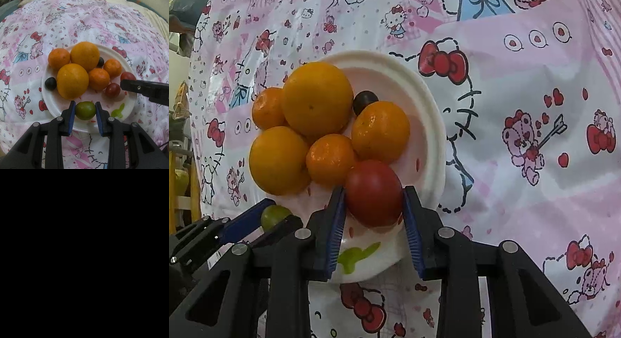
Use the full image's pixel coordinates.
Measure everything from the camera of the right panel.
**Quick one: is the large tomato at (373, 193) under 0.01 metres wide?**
nope

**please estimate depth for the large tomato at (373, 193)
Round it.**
Looks like 11 centimetres.

